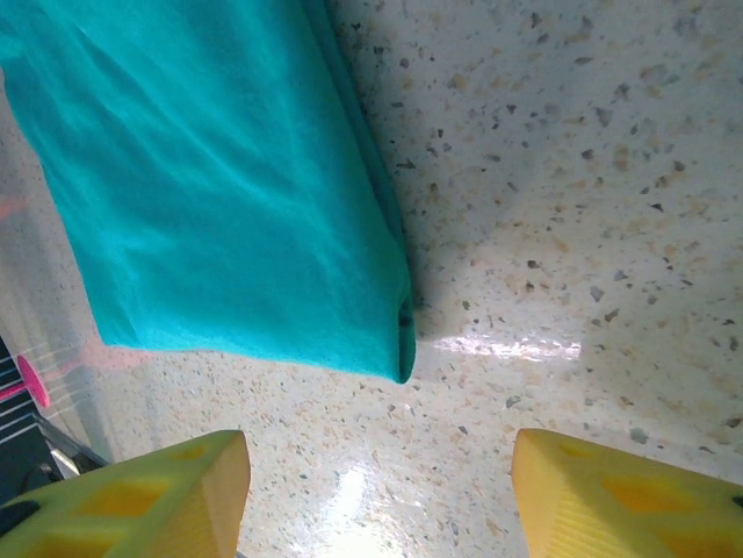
How much further along its pointing direction must the tool tip go to reach the level of the teal cloth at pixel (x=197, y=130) (centimetres)? Answer: About 6.8 centimeters along the axis.
Sighting down the gripper, is the teal cloth within 4 centimeters of that line? (yes/no) Answer: No.
